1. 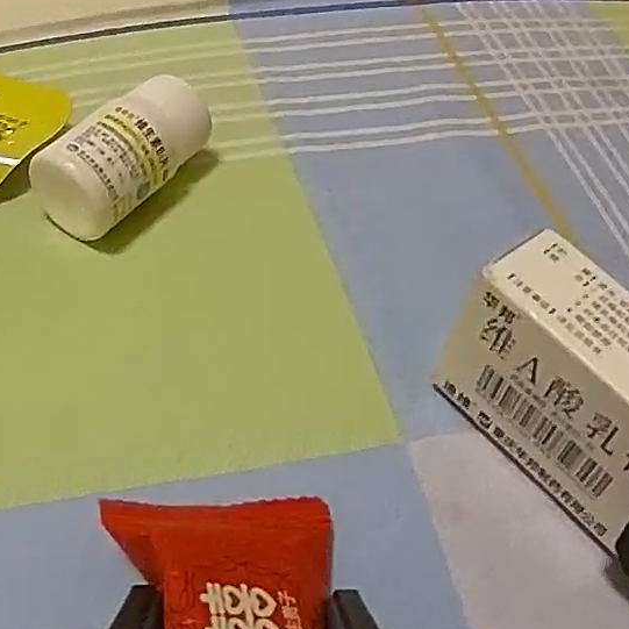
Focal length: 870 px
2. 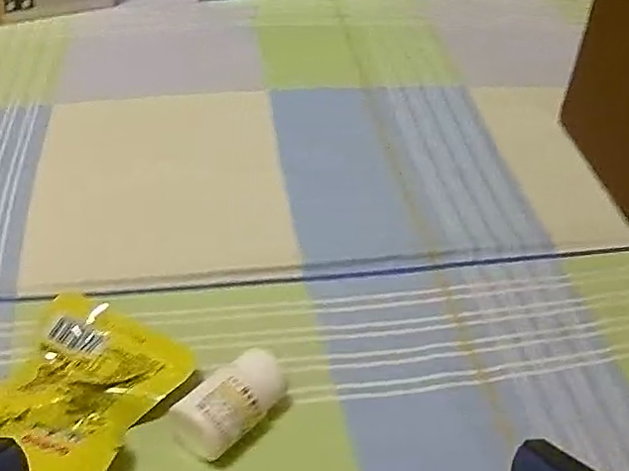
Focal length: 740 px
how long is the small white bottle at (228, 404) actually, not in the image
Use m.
Roughly 0.052 metres
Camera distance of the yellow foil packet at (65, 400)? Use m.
Roughly 0.280 metres
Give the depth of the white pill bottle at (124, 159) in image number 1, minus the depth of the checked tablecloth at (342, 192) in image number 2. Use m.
-0.208 metres
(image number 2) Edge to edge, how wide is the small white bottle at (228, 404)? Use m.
Roughly 0.028 metres
